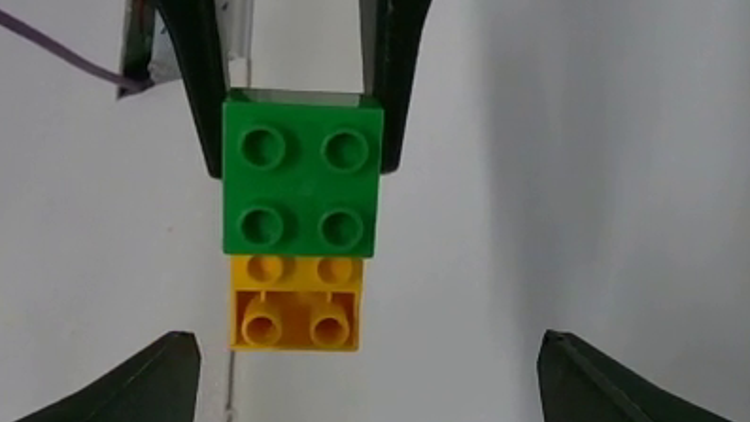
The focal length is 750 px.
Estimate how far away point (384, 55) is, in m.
0.156
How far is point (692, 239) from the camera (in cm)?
31.4
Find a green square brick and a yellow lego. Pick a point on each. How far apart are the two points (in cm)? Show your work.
Green square brick: pixel (301, 152), depth ≈ 14.7 cm
Yellow lego: pixel (293, 303), depth ≈ 17.2 cm
Offset across the image ≈ 3.2 cm
Depth offset = 17.2 - 14.7 = 2.5 cm
Distance = √(offset across the image² + depth offset²) = √(3.2² + 2.5²) = 4.1 cm
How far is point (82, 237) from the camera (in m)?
0.540
